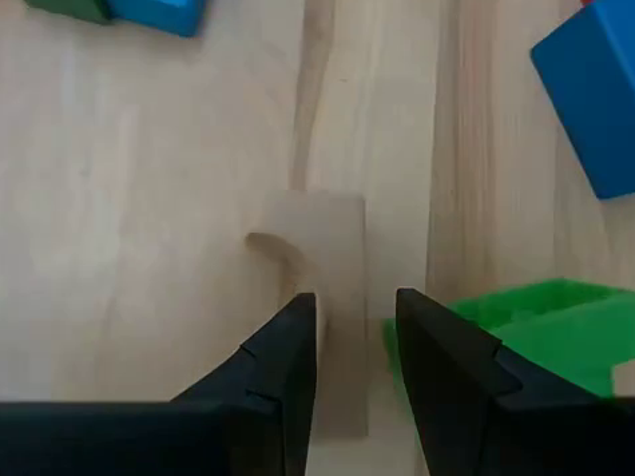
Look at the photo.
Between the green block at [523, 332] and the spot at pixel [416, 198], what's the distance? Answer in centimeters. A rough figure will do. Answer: Approximately 5 cm
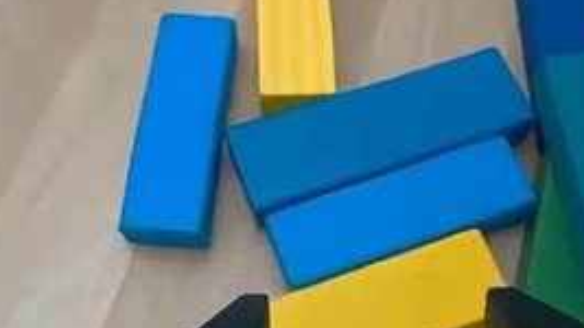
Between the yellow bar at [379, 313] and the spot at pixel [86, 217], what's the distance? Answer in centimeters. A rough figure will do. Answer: Approximately 9 cm
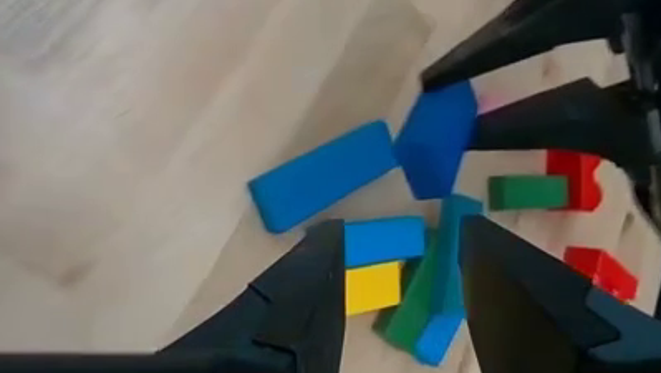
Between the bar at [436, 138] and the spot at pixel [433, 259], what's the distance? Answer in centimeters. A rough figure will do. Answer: Approximately 14 cm
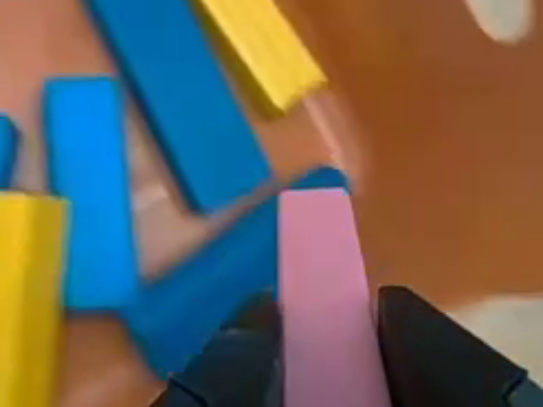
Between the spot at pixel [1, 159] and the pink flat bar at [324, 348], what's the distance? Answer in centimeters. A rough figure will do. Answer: Approximately 15 cm
